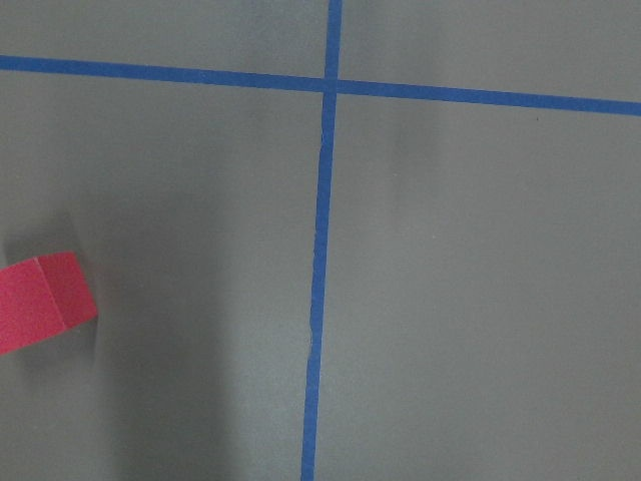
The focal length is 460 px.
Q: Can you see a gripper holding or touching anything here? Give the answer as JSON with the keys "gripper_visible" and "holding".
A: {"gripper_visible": false, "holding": null}
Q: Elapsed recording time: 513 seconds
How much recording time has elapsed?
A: The elapsed recording time is 513 seconds.
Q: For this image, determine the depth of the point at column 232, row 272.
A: 349 mm
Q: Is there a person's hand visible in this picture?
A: No, no hand is visible.
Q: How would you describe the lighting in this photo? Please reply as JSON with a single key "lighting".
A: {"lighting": "dim, with soft shadows"}
